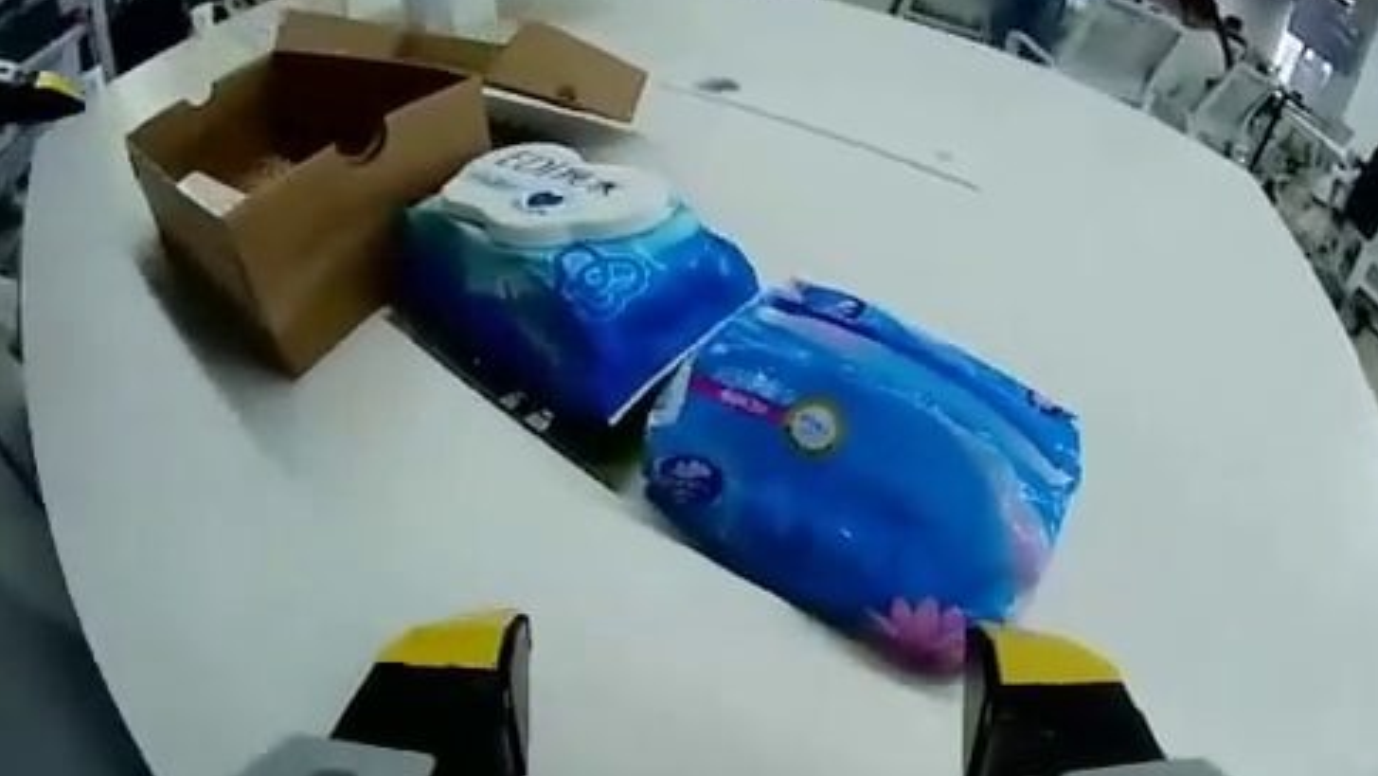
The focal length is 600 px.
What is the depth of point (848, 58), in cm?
64.0
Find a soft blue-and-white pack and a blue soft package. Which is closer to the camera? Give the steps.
Soft blue-and-white pack: pixel (839, 453), depth ≈ 17.6 cm
Blue soft package: pixel (555, 262), depth ≈ 20.4 cm
Depths: 17.6 < 20.4
Closer to the camera: soft blue-and-white pack
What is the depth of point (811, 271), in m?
0.320
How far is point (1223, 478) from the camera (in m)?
0.239
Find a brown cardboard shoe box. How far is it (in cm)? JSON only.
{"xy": [359, 115], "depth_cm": 32.0}
